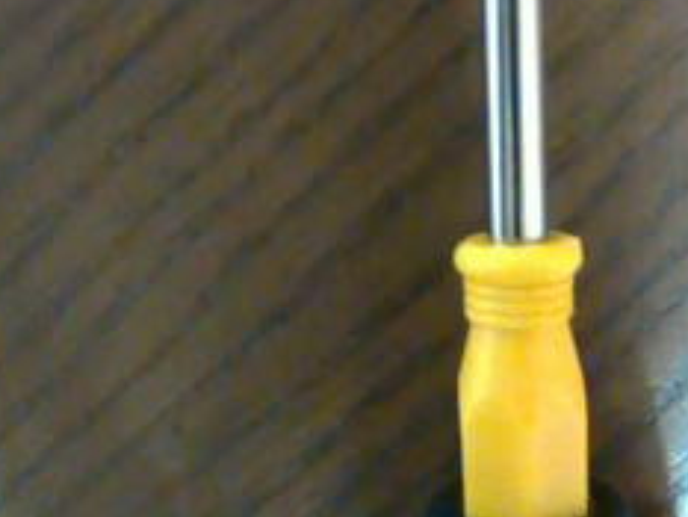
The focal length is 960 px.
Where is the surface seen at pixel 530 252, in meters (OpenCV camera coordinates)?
(0.015, 0.000, 0.076)

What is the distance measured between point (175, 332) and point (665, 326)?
0.04 meters

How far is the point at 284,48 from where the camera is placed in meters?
0.08

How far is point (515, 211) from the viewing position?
0.258 ft

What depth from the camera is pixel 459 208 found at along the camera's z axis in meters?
0.09

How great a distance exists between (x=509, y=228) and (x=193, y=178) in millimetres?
29

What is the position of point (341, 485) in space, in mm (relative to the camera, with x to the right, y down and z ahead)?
(0, 22, 92)

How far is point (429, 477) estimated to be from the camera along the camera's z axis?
91 mm

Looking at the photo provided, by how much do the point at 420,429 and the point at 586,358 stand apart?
1.7 cm

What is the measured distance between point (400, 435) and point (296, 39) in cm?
3.7

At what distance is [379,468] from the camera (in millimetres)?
91

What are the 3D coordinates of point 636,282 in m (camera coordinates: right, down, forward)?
(0.027, 0.002, 0.085)

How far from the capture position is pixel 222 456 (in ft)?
0.30

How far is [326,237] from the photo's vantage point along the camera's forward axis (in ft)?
0.28

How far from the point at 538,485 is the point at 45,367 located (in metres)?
0.05

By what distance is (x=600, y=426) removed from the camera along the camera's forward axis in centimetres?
8.8

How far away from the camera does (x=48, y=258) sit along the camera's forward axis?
0.09 metres

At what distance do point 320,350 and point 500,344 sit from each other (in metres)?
0.02
